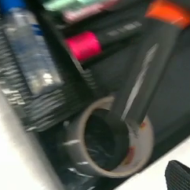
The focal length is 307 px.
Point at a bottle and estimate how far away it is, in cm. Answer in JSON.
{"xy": [23, 39], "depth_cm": 31.2}
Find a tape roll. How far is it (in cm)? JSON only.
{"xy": [98, 170], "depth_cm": 30.4}
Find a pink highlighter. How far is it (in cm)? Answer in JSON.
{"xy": [84, 45], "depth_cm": 34.3}
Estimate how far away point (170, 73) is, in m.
0.397
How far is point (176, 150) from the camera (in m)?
0.392
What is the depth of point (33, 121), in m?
0.289
